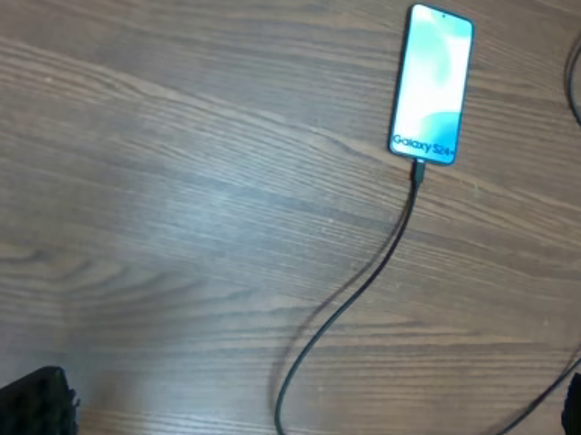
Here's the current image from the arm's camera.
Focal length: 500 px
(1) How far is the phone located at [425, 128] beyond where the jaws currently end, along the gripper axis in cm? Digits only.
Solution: 42.0
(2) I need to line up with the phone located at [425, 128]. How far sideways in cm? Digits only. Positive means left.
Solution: -11.6
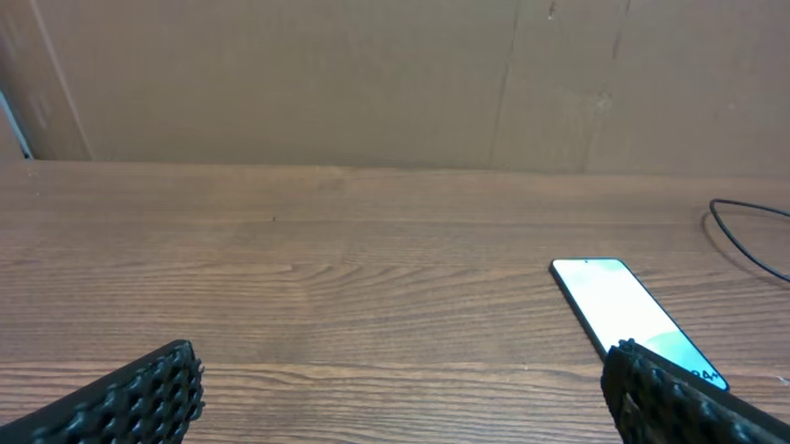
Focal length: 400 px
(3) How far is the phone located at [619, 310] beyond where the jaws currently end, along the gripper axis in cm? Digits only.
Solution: 20.5
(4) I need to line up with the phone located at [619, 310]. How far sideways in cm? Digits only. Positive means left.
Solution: -19.2
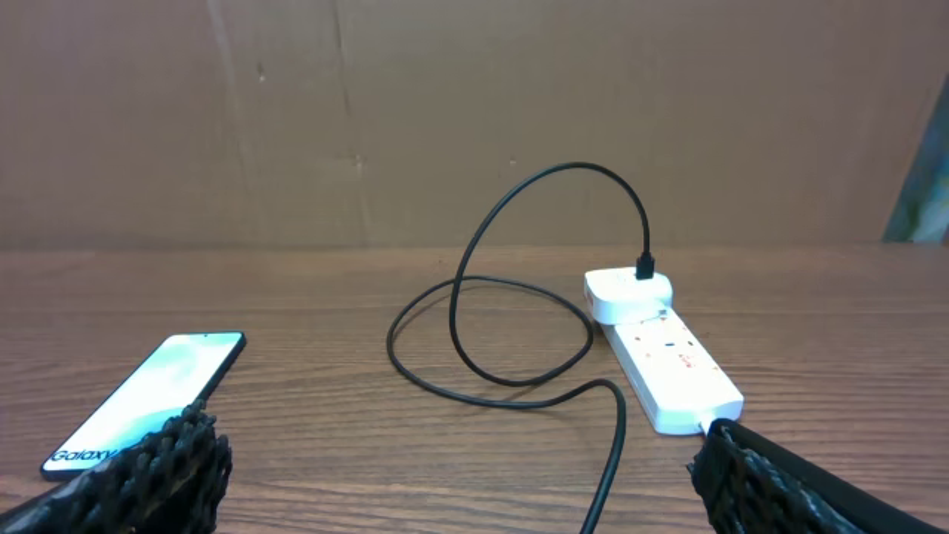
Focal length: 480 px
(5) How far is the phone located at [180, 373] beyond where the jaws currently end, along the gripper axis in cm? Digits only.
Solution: 25.4
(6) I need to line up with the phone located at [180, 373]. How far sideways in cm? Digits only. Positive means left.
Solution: 24.5
